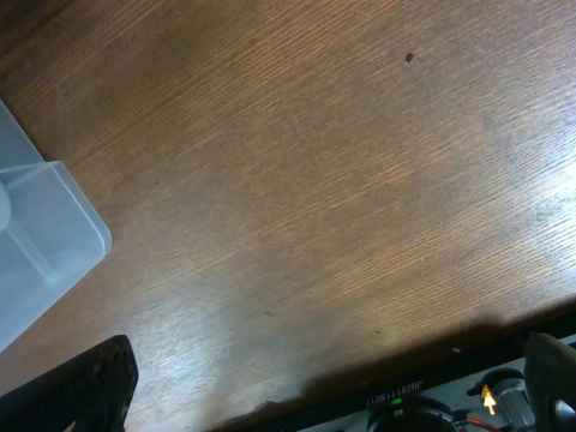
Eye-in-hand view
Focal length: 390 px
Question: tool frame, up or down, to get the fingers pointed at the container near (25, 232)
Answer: Move the gripper down.

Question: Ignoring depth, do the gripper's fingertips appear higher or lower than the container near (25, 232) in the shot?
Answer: In the shot, the gripper's fingertips appear lower than the container near (25, 232).

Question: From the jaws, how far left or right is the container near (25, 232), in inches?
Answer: 8.8 in to the left or so.

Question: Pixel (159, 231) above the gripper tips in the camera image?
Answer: Yes.

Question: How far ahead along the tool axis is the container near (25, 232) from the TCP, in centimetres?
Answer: Still 18.5 cm.

